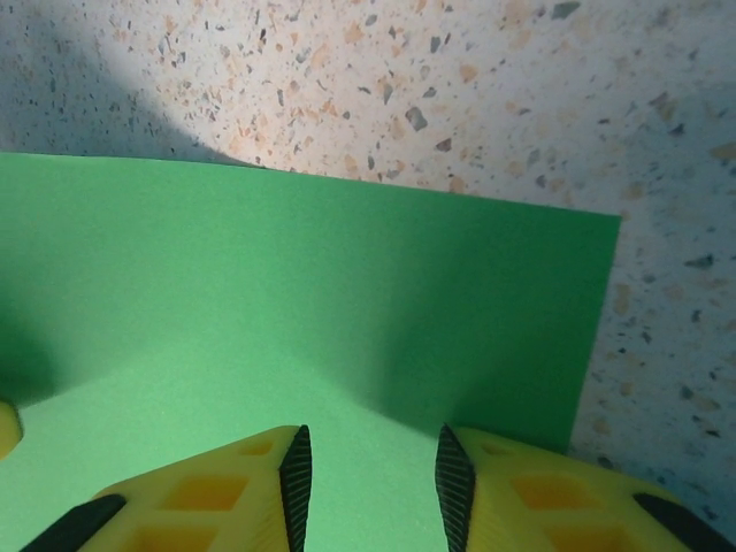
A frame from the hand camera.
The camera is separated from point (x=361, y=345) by 10.1 cm.
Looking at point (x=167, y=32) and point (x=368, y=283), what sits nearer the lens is point (x=368, y=283).
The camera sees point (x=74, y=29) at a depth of 14.7 cm.
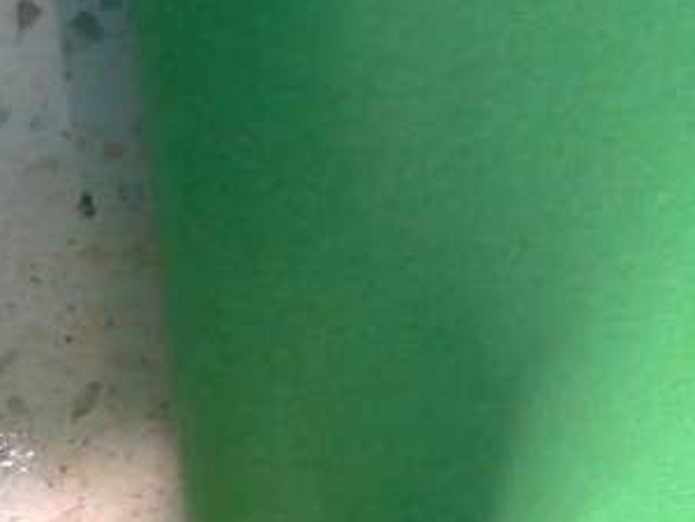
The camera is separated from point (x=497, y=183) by 7.9 cm.
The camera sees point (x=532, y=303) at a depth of 8.8 cm.
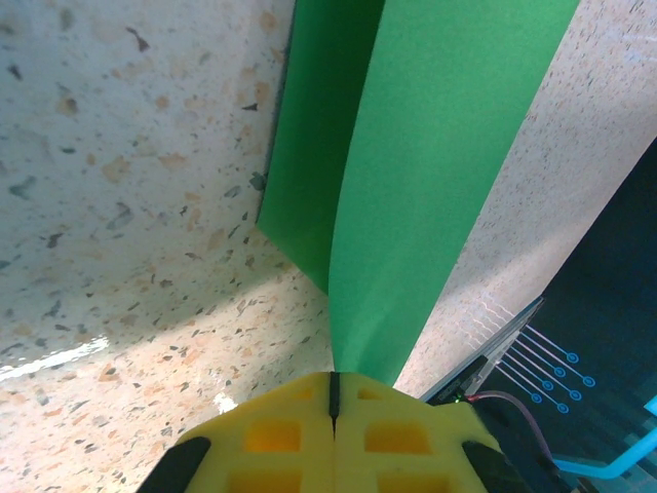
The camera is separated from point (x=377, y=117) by 8.1 cm.
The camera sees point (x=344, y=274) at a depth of 10.2 cm.
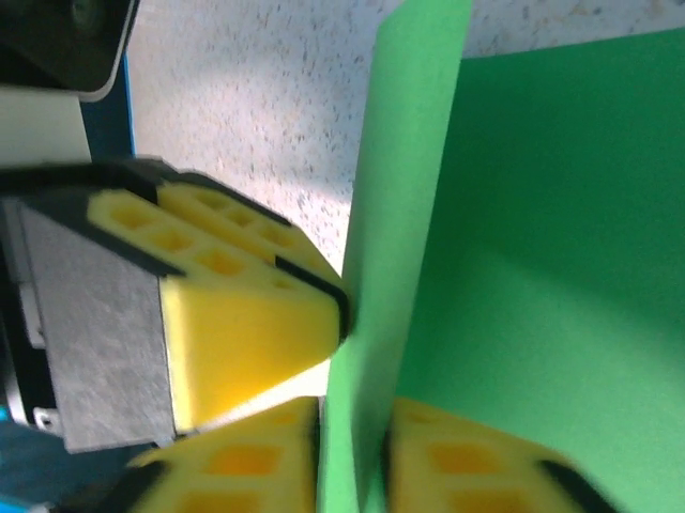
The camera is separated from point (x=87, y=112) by 60.4 cm.
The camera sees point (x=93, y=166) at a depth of 11.9 cm.
